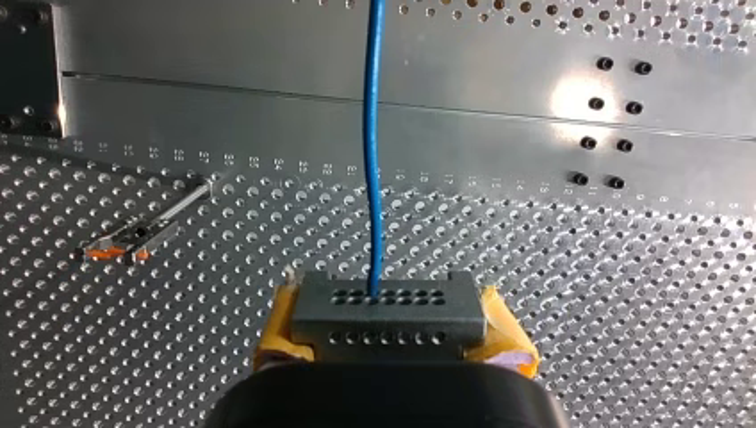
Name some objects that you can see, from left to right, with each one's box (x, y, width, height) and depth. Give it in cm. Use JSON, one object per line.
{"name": "black metal plate", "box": [0, 2, 62, 135], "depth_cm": 41.5}
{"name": "black screw", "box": [0, 116, 21, 14], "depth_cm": 42.0}
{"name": "black screw", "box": [37, 119, 22, 15], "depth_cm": 42.1}
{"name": "metal tool with orange", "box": [73, 178, 141, 86], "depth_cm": 32.0}
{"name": "black screw", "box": [626, 102, 18, 12], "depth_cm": 42.0}
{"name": "black screw", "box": [635, 61, 18, 14], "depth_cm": 41.0}

